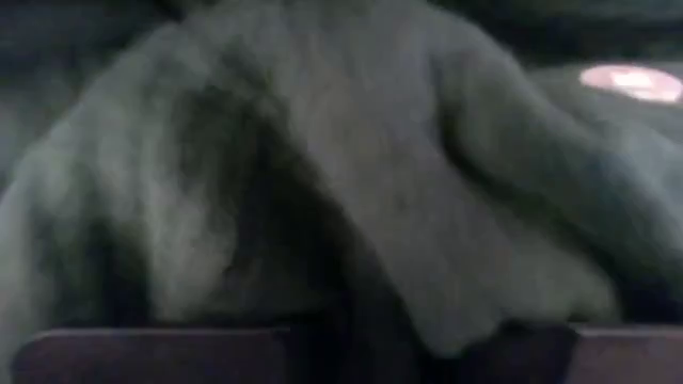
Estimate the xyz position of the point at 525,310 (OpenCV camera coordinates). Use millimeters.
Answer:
(32, 20, 59)

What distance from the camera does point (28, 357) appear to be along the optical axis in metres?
0.036

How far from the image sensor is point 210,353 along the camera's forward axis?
0.035 meters

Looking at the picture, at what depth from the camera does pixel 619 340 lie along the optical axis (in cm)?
3.5

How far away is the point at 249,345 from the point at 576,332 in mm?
35

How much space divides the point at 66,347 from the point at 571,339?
0.053 meters

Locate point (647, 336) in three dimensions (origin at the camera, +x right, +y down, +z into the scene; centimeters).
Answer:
(3.1, 1.4, 3.5)

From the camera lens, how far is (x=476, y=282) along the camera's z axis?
0.200 feet

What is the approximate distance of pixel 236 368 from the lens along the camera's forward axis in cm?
3.6

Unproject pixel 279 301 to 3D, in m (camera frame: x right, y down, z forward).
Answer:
(-0.011, 0.020, 0.063)

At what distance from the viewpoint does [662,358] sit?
35mm

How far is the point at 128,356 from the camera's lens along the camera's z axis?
35mm

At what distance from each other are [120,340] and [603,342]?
0.049 metres

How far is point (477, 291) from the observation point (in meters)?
0.060

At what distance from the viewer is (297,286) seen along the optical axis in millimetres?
67
